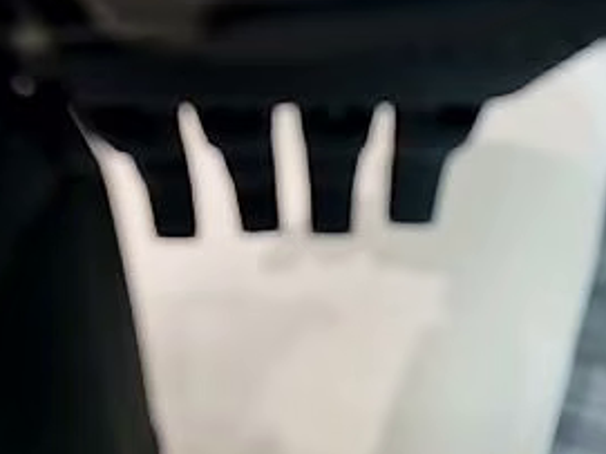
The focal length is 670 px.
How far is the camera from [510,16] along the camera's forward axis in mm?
64

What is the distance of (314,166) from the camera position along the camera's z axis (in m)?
0.128

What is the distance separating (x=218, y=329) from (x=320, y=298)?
0.048 m

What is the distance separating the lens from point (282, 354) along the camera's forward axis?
28.0 centimetres

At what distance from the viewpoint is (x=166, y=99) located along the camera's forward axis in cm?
8.0

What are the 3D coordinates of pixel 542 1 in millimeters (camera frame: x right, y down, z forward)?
(22, -21, 61)

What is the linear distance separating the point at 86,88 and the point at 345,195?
70mm

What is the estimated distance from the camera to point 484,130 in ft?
0.997

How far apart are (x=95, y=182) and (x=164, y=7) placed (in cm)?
3.0

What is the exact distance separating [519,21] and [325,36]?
1.9 cm

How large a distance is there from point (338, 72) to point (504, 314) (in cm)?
23.1

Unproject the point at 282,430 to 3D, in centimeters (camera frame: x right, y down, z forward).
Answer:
(-0.8, 8.1, 26.7)

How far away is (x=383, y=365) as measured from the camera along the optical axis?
26.9cm

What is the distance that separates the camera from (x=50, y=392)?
0.258 ft

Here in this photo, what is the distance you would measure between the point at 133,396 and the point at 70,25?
0.052 metres

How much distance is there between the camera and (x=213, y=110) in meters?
0.098

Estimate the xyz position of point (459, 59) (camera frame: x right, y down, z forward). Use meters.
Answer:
(0.017, -0.018, 0.073)

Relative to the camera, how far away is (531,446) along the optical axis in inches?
11.37
